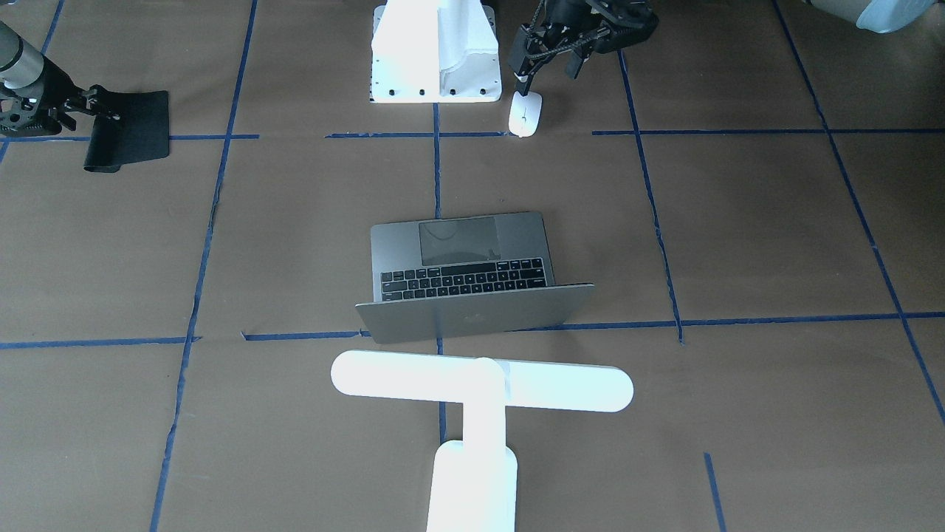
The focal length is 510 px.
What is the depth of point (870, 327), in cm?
87.8
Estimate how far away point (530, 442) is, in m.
0.772
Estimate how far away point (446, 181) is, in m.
0.957
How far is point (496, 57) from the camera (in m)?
1.070
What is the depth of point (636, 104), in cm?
106.0
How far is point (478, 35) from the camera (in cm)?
104.0
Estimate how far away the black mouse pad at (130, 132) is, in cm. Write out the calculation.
Actual span ≈ 14.2 cm
Opposite edges: (90, 133), (169, 130)
Span in the image = √((169 - 90)² + (133 - 130)²) = 79 px
Depth = focal length · actual span / span in the image = 510 · 14.2 / 79 = 91.7 cm
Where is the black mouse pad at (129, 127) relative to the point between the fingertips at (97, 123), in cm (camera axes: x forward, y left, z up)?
2.1, -4.5, -0.1
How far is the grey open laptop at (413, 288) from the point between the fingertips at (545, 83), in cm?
38.1
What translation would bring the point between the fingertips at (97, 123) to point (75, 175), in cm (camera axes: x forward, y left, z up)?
-2.4, 2.3, -10.1
